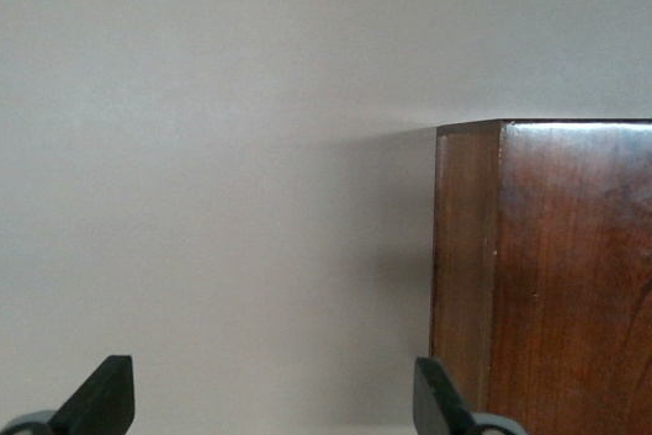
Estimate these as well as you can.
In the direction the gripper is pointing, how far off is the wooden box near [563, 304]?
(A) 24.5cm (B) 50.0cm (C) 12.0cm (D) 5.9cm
(A) 24.5cm
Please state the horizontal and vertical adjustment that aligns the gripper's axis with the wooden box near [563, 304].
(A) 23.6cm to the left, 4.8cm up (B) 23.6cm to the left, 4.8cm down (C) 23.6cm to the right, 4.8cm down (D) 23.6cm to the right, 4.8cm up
(C) 23.6cm to the right, 4.8cm down
